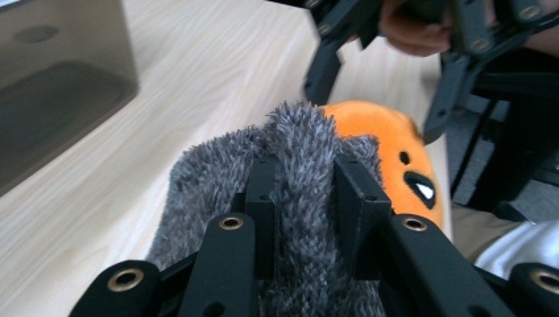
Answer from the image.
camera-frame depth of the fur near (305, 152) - 4.0 inches
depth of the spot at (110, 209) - 8.5 inches
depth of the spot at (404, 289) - 2.5 inches
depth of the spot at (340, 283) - 3.4 inches
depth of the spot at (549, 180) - 45.1 inches
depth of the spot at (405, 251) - 2.4 inches
